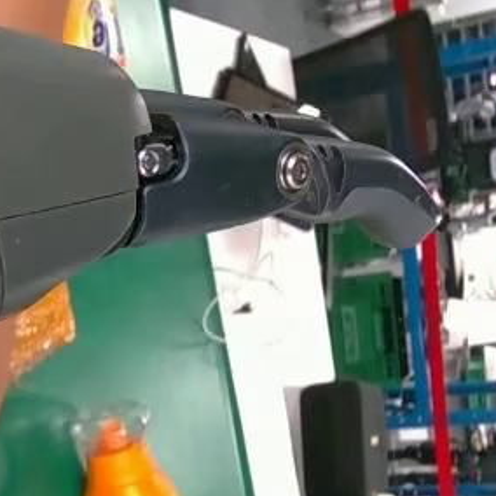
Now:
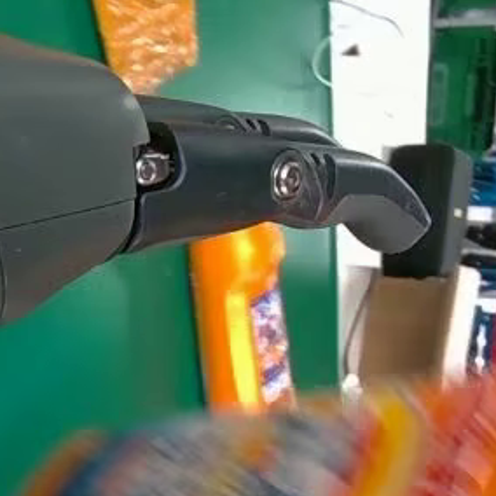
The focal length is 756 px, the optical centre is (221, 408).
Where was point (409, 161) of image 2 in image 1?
[316, 401]
